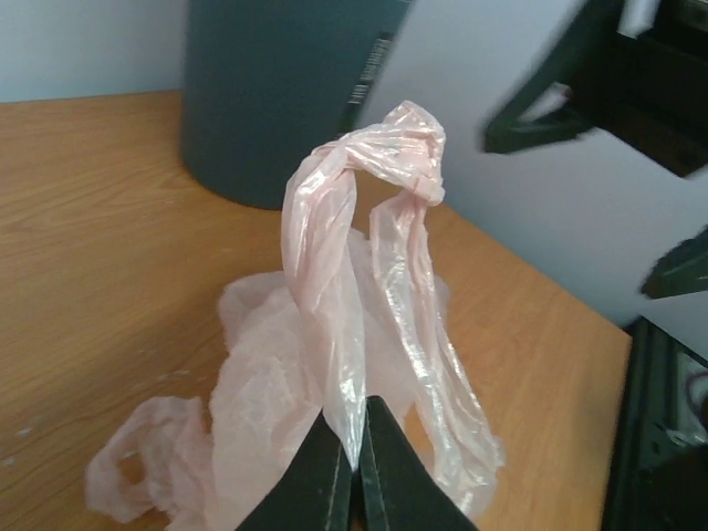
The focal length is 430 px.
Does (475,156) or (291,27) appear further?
(475,156)

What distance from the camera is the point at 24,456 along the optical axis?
243 mm

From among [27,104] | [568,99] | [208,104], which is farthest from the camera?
[27,104]

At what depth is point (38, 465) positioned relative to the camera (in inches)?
9.54

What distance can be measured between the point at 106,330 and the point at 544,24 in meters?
0.62

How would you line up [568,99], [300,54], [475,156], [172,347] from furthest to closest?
[475,156] → [300,54] → [172,347] → [568,99]

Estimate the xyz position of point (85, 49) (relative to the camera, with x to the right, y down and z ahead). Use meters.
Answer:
(-0.325, -0.267, 0.525)

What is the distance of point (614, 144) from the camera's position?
1.862ft

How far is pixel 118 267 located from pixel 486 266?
433 mm

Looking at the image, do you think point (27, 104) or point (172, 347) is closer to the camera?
point (172, 347)

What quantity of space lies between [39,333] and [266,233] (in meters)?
0.22

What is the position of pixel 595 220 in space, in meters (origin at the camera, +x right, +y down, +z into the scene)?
(0.349, -0.066, 0.611)

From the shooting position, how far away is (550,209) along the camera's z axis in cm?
64.0

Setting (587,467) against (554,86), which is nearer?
(554,86)

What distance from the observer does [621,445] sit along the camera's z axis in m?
0.41

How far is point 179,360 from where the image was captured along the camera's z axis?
0.32 m

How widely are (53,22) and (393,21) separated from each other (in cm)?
38.7

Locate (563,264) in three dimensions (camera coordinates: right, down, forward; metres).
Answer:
(0.325, -0.003, 0.657)

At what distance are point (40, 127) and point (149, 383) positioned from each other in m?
0.34

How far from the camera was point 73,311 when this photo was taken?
318 mm

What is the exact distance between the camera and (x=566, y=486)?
36.2 cm

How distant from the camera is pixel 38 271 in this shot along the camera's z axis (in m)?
0.33

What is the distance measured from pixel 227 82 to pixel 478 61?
0.40 metres
